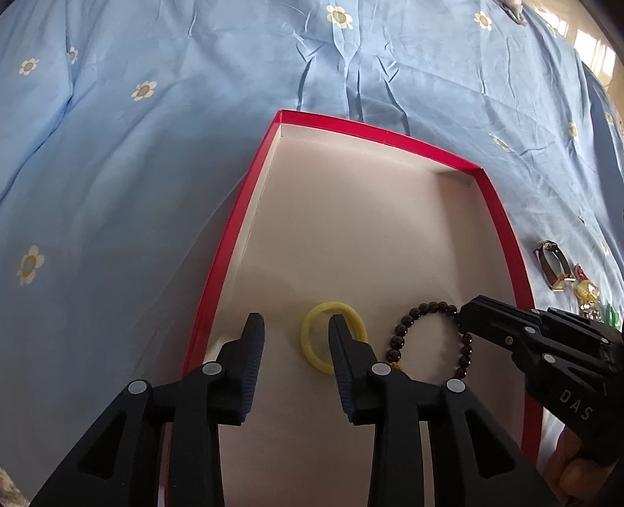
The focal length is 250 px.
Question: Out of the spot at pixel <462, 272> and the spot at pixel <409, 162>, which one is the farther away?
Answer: the spot at pixel <409, 162>

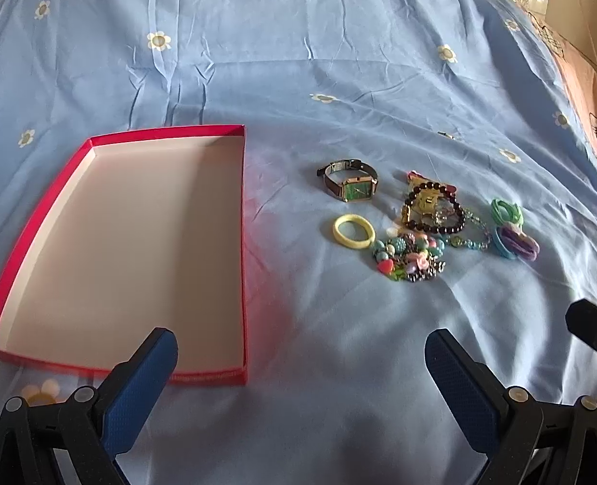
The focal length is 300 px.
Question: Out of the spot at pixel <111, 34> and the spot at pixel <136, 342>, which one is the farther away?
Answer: the spot at pixel <111, 34>

